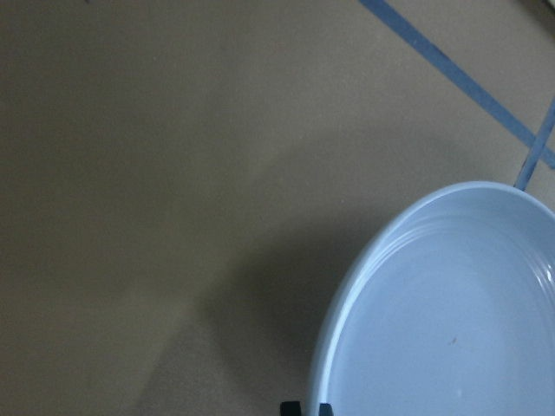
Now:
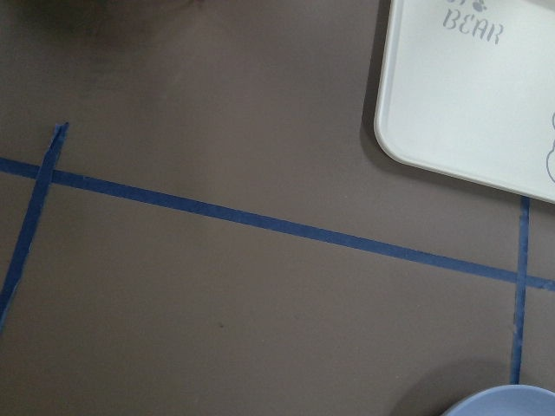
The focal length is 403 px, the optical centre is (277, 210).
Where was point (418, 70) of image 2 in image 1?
out of view
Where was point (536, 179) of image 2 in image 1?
out of view
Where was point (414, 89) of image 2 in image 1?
out of view
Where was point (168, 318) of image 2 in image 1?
out of view
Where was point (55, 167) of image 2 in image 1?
out of view
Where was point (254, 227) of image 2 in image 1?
out of view
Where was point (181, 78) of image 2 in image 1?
out of view
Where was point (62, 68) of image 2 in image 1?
out of view
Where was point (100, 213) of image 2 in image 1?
out of view
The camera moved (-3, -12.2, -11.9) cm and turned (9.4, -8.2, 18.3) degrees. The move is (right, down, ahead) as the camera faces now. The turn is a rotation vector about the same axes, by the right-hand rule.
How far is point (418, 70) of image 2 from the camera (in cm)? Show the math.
In image 1: out of view, so can't triangulate
Depth ~ 36.4 cm
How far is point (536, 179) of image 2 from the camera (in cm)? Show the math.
In image 1: out of view, so can't triangulate
Depth ~ 37.0 cm
